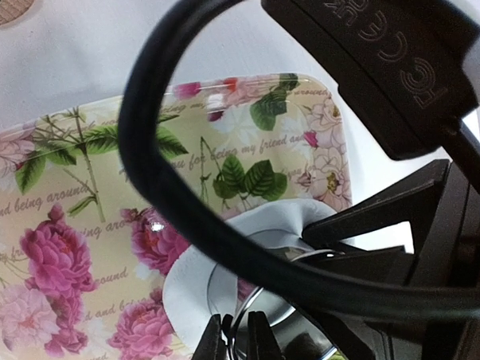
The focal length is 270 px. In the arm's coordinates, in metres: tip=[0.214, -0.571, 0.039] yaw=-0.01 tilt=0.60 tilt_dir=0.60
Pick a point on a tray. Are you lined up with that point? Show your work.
Tray: at (83, 254)
Spot straight below the gripper: (215, 299)
Error right in the image ≈ -0.053 m
Error up in the image ≈ 0.024 m
Image right, in the arm's axes = (cos(yaw), sin(yaw)) = (cos(-0.01), sin(-0.01)) = (1.000, -0.010)
Image up, in the arm's axes = (-sin(yaw), cos(yaw)) = (0.010, 1.000)
Move = error right * image right + error up * image up = -0.053 * (1.000, -0.010) + 0.024 * (0.010, 1.000) = (-0.053, 0.025) m
New position = tip + move = (0.214, -0.571) + (-0.053, 0.025) = (0.161, -0.546) m
Distance to move = sqrt((-0.053)^2 + 0.025^2) = 0.059 m
Lined up (within 0.02 m)? 0.059 >= 0.02, so no
